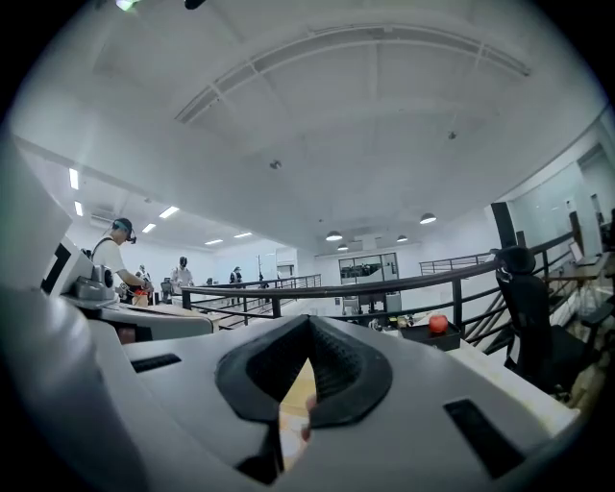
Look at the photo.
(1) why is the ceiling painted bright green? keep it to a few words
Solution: it's not green, it's white
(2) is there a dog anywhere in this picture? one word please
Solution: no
(3) Of the point at x=281, y=179 and the round downlights located at x=332, y=236, which sits deeper in the scene? Return JSON.
Solution: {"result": "round downlights located at x=332, y=236"}
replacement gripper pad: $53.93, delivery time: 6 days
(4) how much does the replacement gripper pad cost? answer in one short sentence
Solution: the replacement gripper pad costs $53.93.
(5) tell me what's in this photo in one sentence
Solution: a fisheye view over a pale gripper with a dark opening, looking out at a big white room with dark railings, a few people, hanging lamps and a black chair on the right.
(6) Who's closer to the camera, the point at x=282, y=203 or the point at x=252, y=209? Return JSON.
Solution: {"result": "point at x=252, y=209"}
(7) Judge whether the point at x=244, y=206 lies more than 5 m away from the camera. Return JSON.
Solution: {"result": false}
(8) How far from the camera would you say the point at x=378, y=209 is in metres? Return JSON.
Solution: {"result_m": 4.89}
